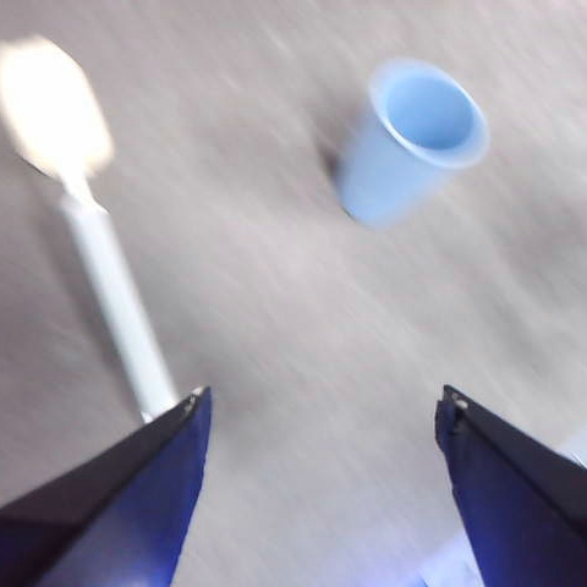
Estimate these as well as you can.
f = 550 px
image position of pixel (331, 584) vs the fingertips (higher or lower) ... lower
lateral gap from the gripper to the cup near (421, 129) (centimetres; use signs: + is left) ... -7.5
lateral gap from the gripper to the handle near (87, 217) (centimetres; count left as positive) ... +15.5
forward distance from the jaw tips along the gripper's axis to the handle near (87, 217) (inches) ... 9.5
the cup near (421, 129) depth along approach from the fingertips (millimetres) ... 339
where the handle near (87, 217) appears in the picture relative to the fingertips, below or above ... above
